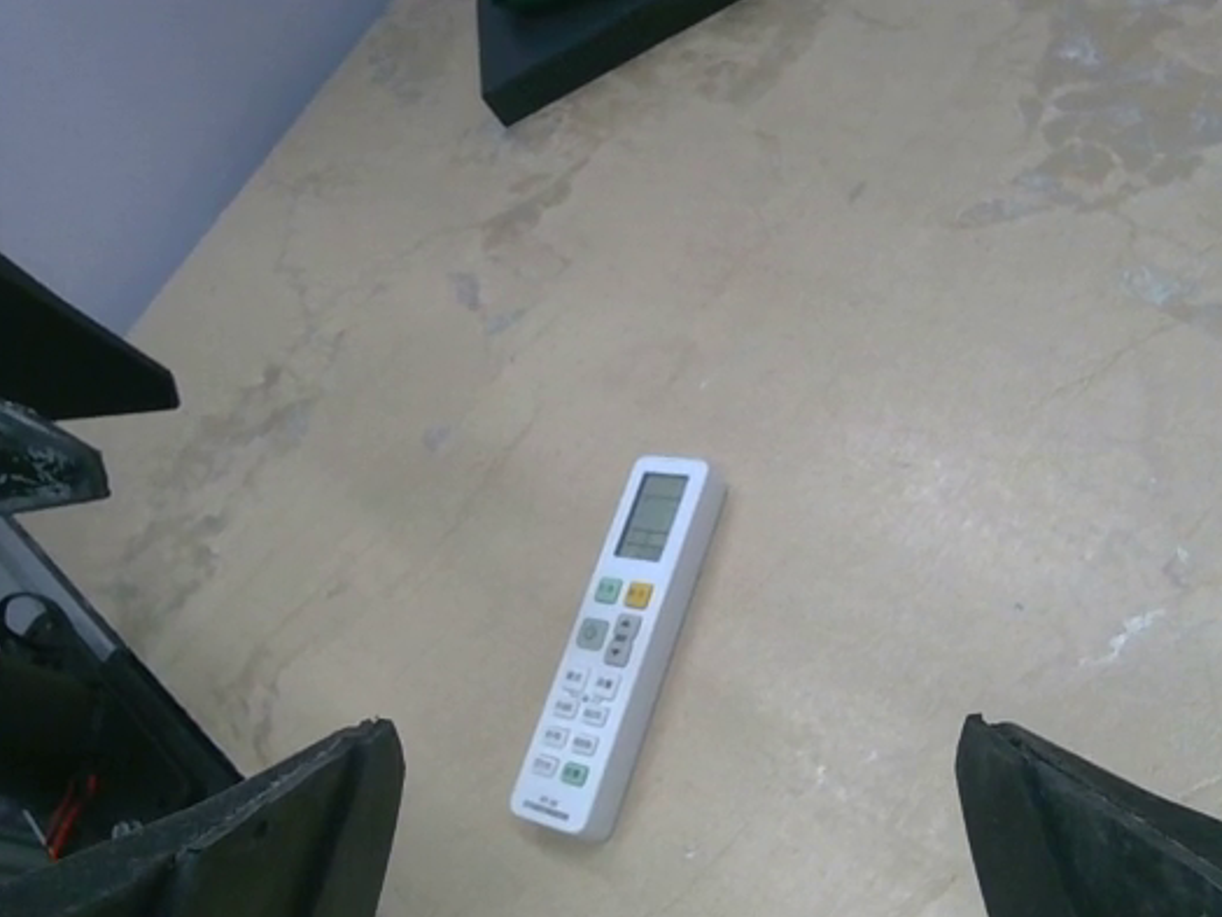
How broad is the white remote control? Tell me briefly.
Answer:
The width across the white remote control works out to 3.7 cm.
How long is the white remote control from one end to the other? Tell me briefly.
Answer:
Lengthwise, the white remote control comes in at around 14.7 cm.
